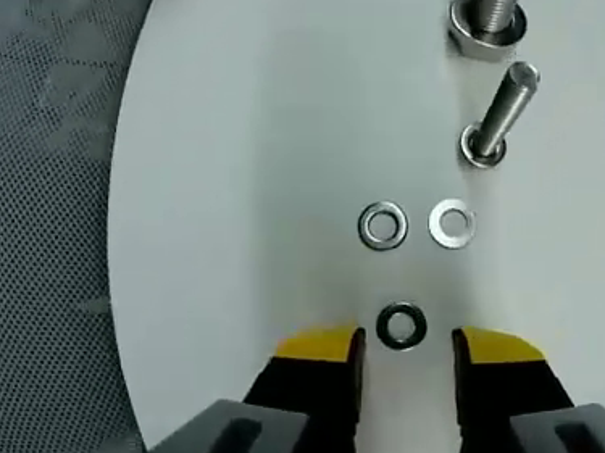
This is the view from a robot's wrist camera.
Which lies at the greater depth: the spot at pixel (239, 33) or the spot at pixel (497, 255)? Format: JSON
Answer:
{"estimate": "spot at pixel (239, 33)"}
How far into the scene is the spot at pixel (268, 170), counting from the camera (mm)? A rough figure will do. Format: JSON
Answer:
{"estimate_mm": 149}
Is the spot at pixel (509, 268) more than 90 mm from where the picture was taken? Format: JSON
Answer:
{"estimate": true}
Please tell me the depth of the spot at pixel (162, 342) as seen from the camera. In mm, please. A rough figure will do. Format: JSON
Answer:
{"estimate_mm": 158}
